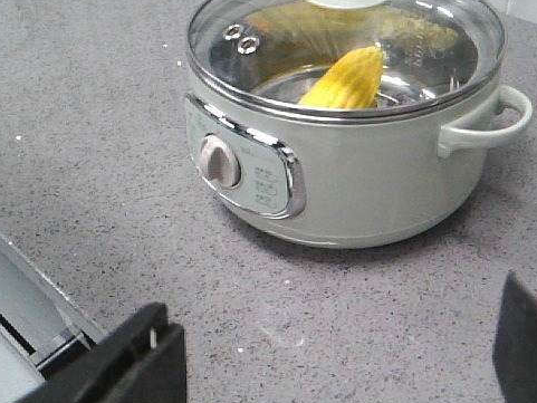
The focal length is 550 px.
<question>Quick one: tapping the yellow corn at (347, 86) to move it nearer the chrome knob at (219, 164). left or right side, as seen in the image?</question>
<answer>Right</answer>
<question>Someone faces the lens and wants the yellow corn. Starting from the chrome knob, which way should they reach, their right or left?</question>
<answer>Left</answer>
